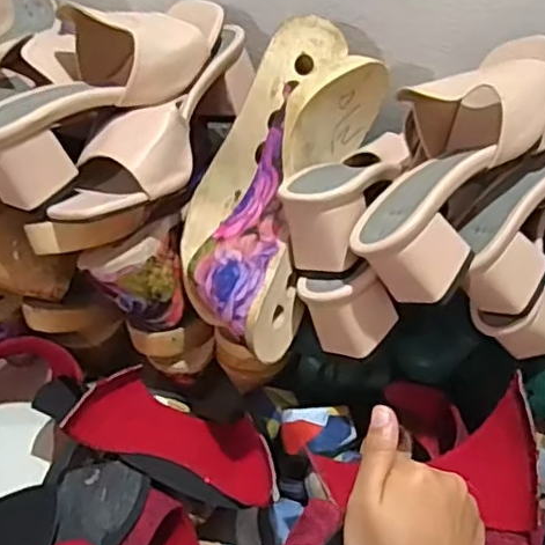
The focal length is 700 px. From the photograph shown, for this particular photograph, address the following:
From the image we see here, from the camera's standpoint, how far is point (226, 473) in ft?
1.801

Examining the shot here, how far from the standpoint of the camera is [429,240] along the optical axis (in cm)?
44.4

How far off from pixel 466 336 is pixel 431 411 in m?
0.100

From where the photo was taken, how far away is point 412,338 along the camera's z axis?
563 mm

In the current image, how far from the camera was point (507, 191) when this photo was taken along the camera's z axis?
50.8 centimetres

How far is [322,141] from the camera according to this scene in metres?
0.552

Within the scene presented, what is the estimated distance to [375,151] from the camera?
0.577 m

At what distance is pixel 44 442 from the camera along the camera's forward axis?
2.035 feet

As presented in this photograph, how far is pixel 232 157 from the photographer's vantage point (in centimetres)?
57.8

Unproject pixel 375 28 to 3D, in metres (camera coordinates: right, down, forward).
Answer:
(0.088, -0.203, 0.611)

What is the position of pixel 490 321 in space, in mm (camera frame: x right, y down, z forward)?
(162, 38, 511)

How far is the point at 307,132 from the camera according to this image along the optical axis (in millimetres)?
536

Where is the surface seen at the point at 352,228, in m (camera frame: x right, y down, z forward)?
(0.055, -0.027, 0.476)
